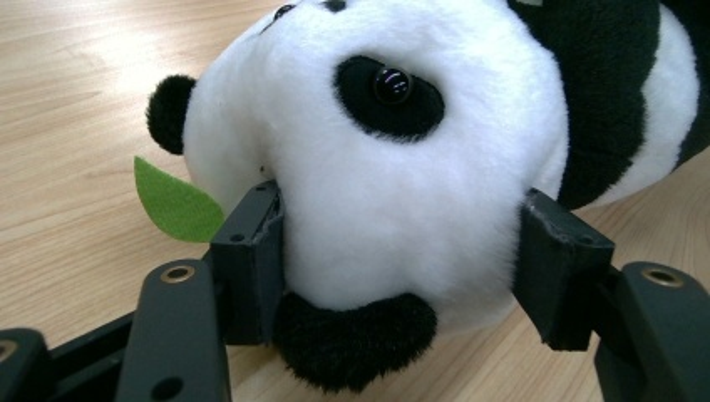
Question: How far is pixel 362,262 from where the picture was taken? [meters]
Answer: 0.084m.

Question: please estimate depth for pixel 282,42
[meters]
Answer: 0.098m.

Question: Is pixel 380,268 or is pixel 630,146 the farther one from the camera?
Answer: Pixel 630,146.

